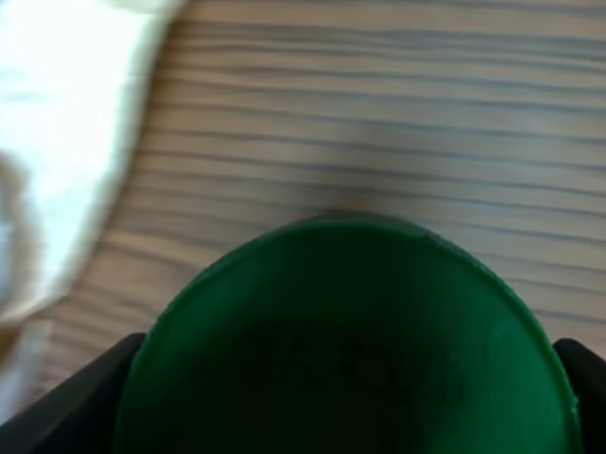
(1) Would a move to the left bring the gripper in line with the packet?
Solution: Yep
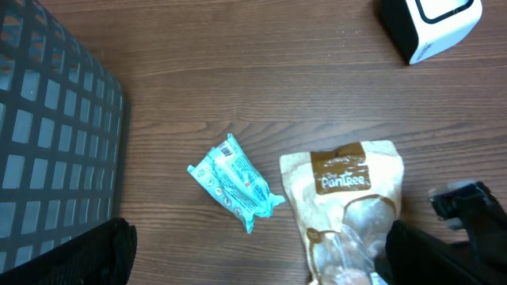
(2) Would a move to the left bring the gripper in line with the teal packet located at (226, 174)?
Solution: Yep
